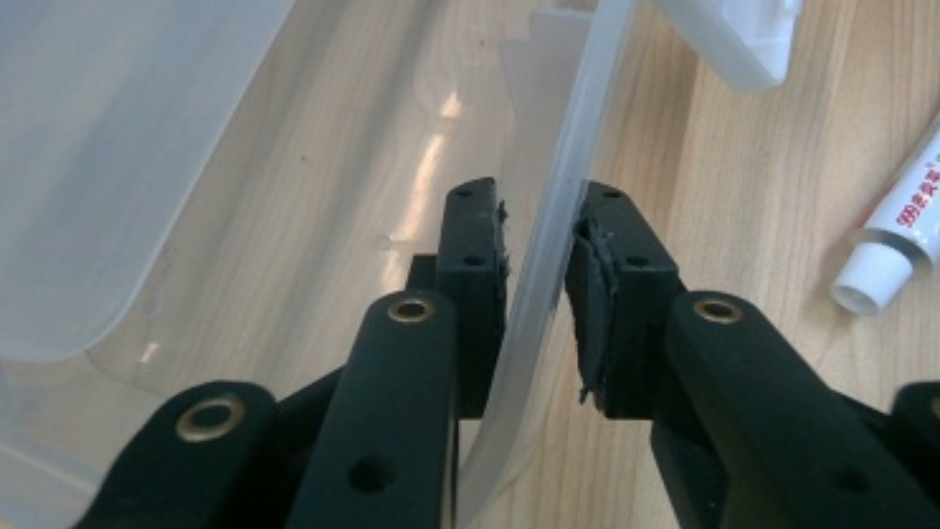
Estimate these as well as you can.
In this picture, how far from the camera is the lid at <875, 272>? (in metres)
0.151 metres.
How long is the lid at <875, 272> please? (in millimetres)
21 millimetres.
